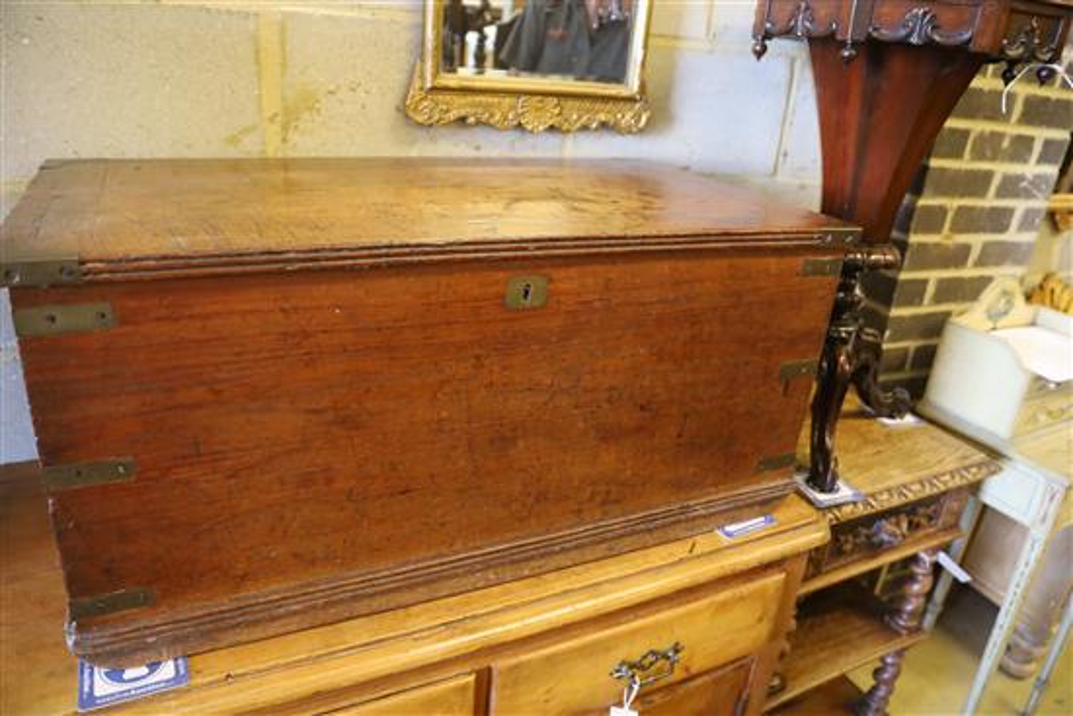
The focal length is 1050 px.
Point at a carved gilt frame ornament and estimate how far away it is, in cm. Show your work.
Pixel: (523, 110)
Edge pixels: (406, 104), (648, 116)
Size in pixels = sqrt((648 - 406)^2 + (116 - 104)^2) = 242 px
Real size: about 35.3 cm
Distance = focal length * real size / size in pixels = 1050 * 35.3 / 242 = 153.2 cm
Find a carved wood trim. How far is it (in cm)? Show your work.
Pixel: (914, 490)
Edge pixels: (828, 517), (999, 465)
Size in pixels = sqrt((999 - 828)^2 + (517 - 465)^2) = 179 px
Real size: about 27.8 cm
Distance = focal length * real size / size in pixels = 1050 * 27.8 / 179 = 163.1 cm
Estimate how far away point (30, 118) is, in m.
1.292
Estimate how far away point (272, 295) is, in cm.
104.6
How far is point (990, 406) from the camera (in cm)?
183.7
